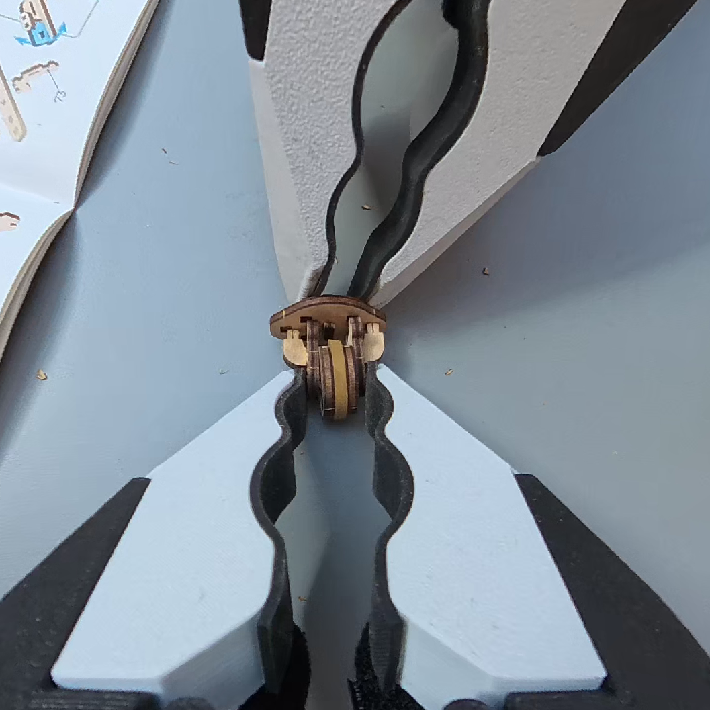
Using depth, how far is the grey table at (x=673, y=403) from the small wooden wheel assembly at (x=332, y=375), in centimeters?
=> around 10.7 cm
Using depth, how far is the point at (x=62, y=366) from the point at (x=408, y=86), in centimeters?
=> around 14.0 cm
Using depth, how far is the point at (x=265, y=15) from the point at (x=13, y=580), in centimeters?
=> around 14.6 cm
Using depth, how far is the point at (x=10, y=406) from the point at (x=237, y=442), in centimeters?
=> around 8.8 cm
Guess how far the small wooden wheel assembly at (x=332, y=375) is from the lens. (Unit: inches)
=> around 5.5 in
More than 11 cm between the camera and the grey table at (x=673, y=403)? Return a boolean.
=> true
